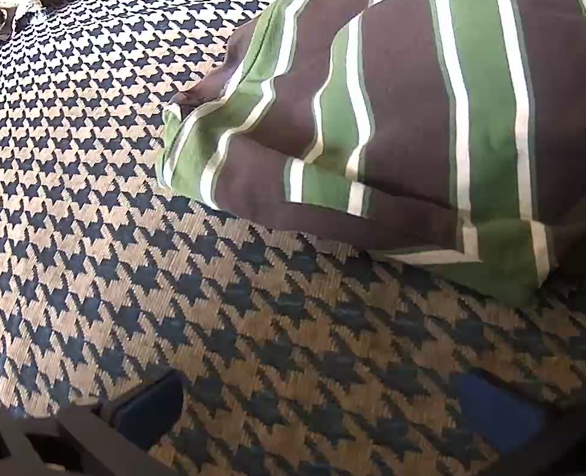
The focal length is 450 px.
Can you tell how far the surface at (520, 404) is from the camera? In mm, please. 92 mm
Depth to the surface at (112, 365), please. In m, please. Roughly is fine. 0.18 m
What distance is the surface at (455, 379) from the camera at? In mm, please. 144 mm
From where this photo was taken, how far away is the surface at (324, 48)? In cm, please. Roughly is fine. 22 cm
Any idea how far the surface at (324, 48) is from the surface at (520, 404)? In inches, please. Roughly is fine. 7 in
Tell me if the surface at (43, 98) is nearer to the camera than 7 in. nope
